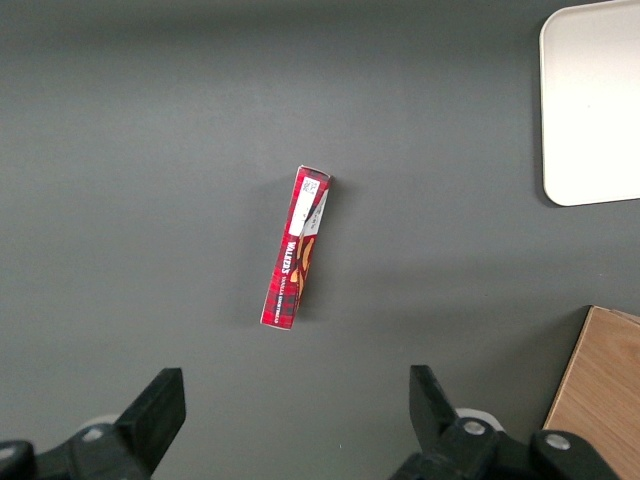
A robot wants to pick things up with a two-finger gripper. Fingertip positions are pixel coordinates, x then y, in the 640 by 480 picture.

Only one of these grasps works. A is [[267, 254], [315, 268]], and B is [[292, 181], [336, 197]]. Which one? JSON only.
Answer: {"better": "A", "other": "off_balance"}

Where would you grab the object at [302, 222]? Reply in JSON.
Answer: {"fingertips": [[272, 238], [315, 254]]}

